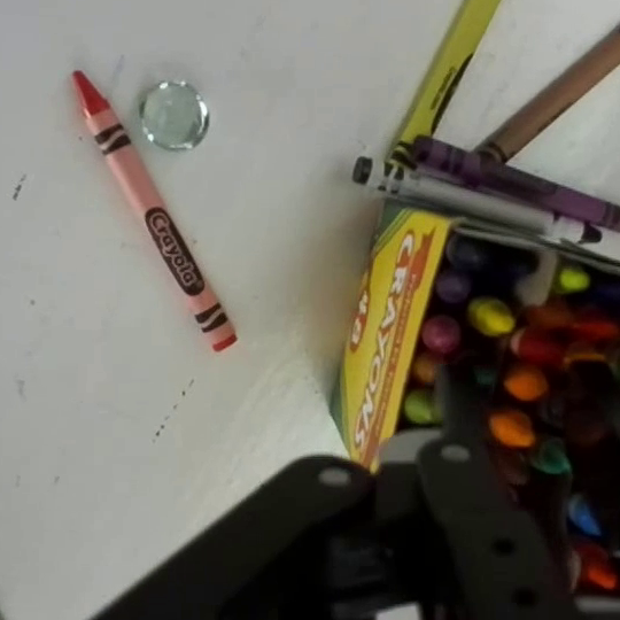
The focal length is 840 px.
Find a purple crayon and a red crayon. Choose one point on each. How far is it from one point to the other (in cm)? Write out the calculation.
Purple crayon: at (448, 163), depth ≈ 25.2 cm
Red crayon: at (111, 140), depth ≈ 24.3 cm
Difference across the image ≈ 9.8 cm
Depth difference = 25.2 - 24.3 = 0.9 cm
Total distance = √(difference across the image² + depth difference²) = √(9.8² + 0.9²) = 9.8 cm
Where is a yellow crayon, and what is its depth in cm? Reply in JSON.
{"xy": [474, 16], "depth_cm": 25.5}
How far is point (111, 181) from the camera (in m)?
0.25
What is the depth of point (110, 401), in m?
0.26
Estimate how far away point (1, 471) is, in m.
0.26
